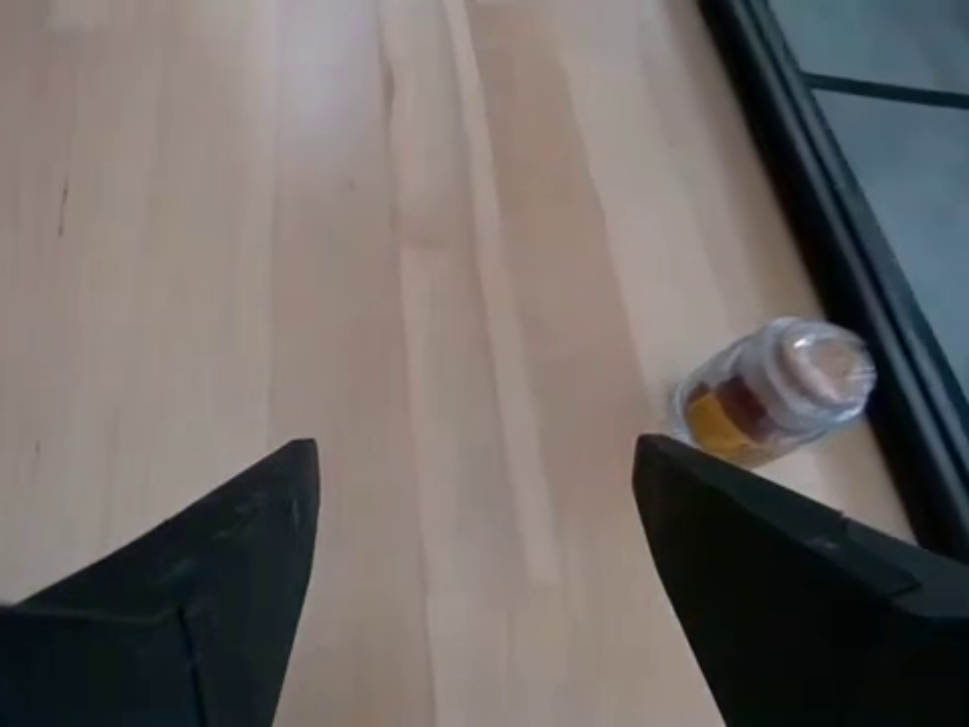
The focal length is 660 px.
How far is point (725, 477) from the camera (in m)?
0.085
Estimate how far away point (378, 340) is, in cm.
23.9
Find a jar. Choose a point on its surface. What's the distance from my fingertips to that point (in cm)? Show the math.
Where the fingertips would meet: at (473, 475), depth ≈ 10.9 cm
Jar: at (782, 386), depth ≈ 20.8 cm
Forward = object depth - fingertip depth = 20.8 - 10.9 = 9.9 cm
Right of the fingertips ≈ 10.8 cm
Down from the fingertips ≈ -1.1 cm
Straight-line distance = √(forward² + right² + down²) = √(9.9² + 10.8² + (-1.1)²) = 14.7 cm
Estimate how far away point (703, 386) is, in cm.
23.9
